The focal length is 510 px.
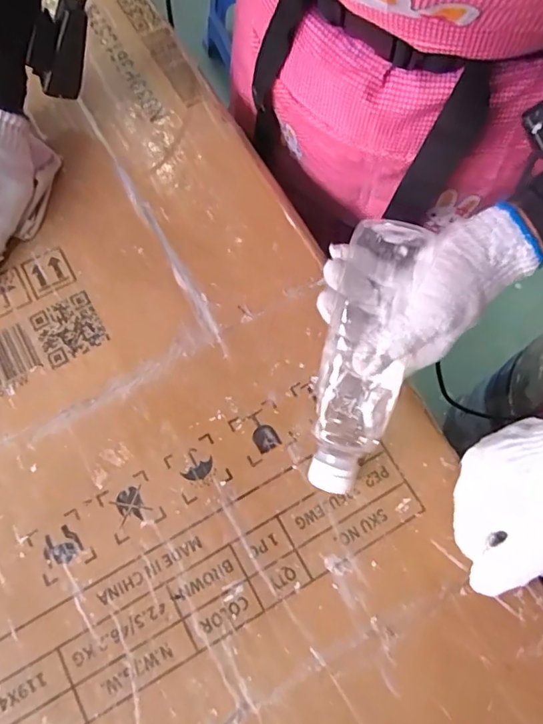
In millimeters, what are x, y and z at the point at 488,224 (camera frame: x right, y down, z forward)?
(136, -86, 320)

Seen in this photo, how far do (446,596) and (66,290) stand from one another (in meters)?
0.373

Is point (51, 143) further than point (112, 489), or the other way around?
point (51, 143)

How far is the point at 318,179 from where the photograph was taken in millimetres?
505

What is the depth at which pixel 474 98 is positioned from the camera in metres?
0.334

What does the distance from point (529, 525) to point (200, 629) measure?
22.4 centimetres

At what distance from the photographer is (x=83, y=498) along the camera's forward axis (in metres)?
0.374

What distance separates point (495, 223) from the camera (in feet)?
1.038

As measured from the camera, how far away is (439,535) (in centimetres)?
36.9

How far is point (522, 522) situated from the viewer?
314 mm

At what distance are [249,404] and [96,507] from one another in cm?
13.5

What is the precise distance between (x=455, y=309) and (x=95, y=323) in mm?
277

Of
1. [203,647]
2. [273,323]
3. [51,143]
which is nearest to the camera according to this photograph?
[203,647]

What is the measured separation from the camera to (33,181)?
0.435 m

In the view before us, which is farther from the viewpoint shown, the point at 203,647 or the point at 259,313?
the point at 259,313

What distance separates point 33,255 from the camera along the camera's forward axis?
433 mm

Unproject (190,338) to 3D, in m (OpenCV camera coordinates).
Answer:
(-0.065, -0.019, 0.412)

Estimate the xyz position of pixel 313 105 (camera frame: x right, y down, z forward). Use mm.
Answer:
(33, -200, 396)

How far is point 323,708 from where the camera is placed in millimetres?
334

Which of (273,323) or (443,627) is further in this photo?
(273,323)

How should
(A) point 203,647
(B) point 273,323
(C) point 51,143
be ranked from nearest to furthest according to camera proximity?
(A) point 203,647 < (B) point 273,323 < (C) point 51,143

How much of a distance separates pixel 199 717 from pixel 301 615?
0.090 m

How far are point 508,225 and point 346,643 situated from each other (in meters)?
0.292
